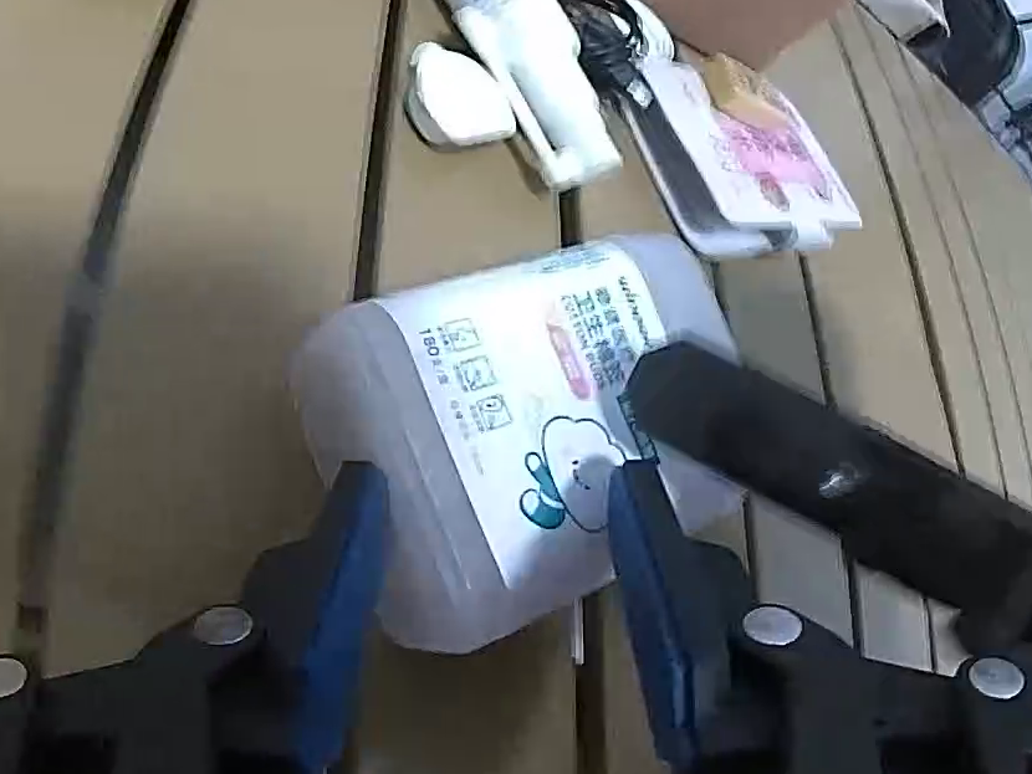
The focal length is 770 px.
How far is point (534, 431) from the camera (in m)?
0.125
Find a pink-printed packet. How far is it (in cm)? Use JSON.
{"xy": [750, 153], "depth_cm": 25.1}
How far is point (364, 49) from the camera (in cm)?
19.6
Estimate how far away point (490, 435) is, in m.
0.122
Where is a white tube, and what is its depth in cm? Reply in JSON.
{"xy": [507, 19], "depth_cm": 19.7}
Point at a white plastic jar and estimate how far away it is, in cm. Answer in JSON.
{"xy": [514, 439], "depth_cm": 12.3}
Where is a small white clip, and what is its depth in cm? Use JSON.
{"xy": [456, 100], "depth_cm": 19.0}
